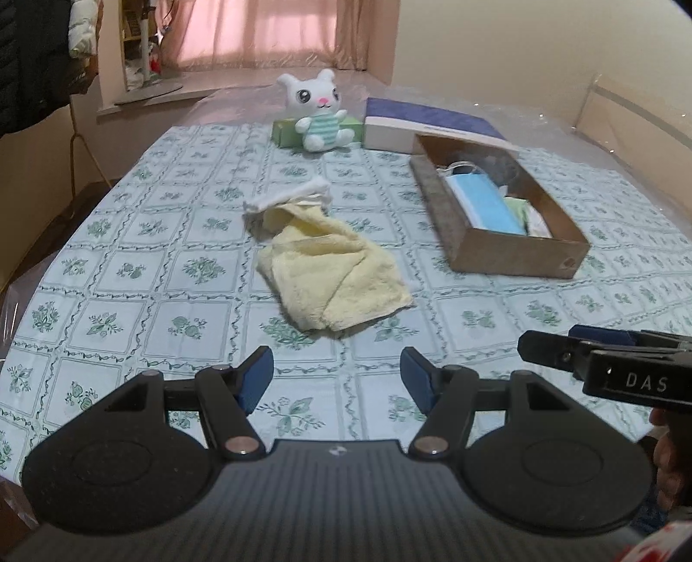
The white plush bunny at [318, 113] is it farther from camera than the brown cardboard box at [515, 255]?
yes

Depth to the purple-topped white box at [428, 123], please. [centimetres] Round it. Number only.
67

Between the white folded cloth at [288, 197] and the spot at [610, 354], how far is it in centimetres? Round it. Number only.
36

